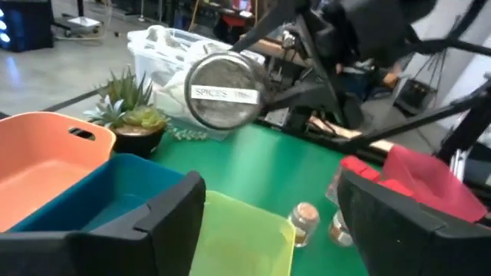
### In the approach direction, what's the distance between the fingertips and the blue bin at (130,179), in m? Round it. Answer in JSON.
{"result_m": 0.21}

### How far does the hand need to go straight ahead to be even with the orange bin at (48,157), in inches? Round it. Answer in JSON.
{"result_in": 9}

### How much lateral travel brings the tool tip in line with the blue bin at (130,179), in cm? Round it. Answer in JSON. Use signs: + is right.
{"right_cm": -18}

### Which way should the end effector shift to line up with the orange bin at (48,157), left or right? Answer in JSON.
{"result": "left"}

